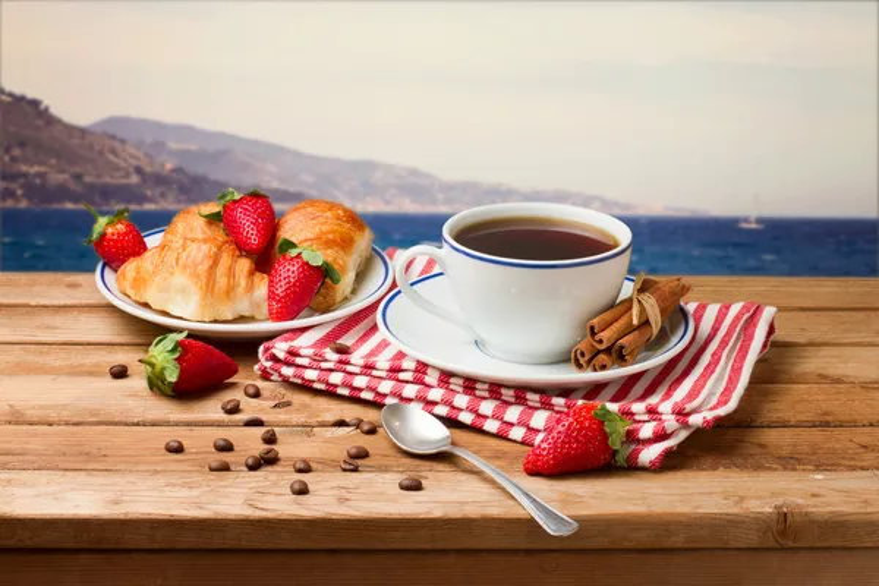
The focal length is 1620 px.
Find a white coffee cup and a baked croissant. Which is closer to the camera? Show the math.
White coffee cup: pixel (523, 287), depth ≈ 77.2 cm
Baked croissant: pixel (197, 273), depth ≈ 86.5 cm
Depths: 77.2 < 86.5
Answer: white coffee cup
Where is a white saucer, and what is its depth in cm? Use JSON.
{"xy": [491, 369], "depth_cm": 78.9}
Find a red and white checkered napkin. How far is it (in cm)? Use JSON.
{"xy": [536, 409], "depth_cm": 76.8}
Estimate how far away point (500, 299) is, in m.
0.780
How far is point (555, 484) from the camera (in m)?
0.715
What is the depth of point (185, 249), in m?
0.884
